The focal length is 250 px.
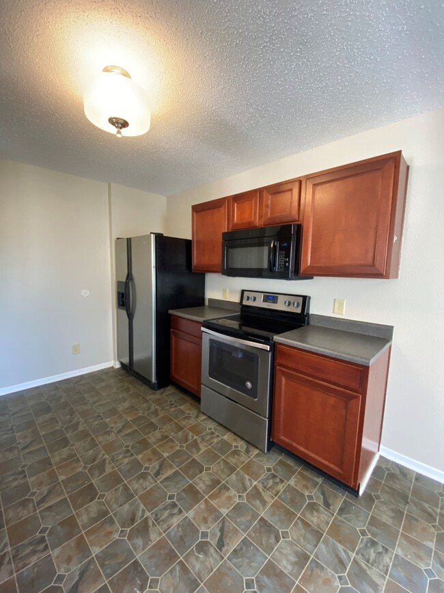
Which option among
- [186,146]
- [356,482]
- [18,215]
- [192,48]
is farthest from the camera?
[18,215]

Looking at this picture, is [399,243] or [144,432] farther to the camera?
[144,432]

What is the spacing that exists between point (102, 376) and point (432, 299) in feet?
10.8

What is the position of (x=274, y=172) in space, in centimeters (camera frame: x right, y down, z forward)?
(50, -119, 236)

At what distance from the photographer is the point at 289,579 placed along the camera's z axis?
1.09m

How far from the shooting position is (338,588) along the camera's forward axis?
106 cm

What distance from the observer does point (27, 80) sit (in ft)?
4.48

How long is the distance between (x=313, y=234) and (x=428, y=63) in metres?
0.97

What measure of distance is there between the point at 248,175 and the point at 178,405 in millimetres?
2458

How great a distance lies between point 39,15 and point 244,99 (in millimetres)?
1020

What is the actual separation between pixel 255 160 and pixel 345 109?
0.92 m

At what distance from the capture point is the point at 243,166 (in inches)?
98.4

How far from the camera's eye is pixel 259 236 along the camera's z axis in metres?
2.05

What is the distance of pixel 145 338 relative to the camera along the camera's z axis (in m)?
2.73

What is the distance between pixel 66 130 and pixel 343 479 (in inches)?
121

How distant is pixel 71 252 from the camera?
2.88 m

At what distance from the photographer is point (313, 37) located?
1099 mm

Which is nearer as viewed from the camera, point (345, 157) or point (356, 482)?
point (356, 482)

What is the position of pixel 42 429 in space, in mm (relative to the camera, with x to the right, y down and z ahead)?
(-1501, 1105, 2053)

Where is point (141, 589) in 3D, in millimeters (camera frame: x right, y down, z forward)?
(-339, 1238, 1040)

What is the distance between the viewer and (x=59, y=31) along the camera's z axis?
1.08m

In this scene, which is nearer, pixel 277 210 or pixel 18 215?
pixel 277 210

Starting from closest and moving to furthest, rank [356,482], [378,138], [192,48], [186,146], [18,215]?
[192,48], [356,482], [378,138], [186,146], [18,215]
